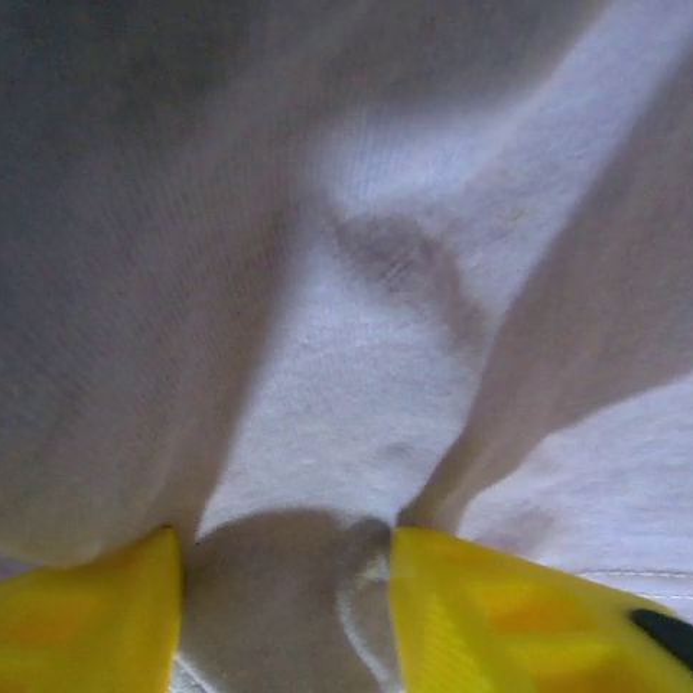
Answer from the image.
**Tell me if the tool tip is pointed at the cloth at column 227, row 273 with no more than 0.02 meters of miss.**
No

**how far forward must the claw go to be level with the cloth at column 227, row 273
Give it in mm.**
11 millimeters

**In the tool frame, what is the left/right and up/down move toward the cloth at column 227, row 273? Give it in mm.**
Left by 9 millimeters and up by 45 millimeters

